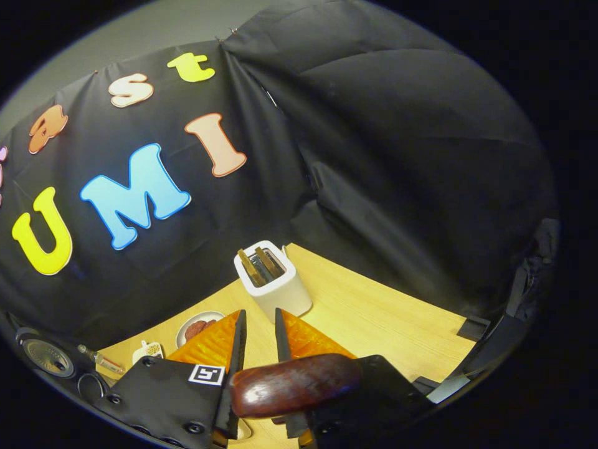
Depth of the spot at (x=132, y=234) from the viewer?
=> It's about 53.5 centimeters away.
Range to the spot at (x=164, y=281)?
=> It's 61.8 centimeters away.
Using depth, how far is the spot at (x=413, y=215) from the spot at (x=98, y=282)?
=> roughly 124.4 centimeters
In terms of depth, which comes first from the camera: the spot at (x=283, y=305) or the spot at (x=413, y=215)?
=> Closer: the spot at (x=283, y=305)
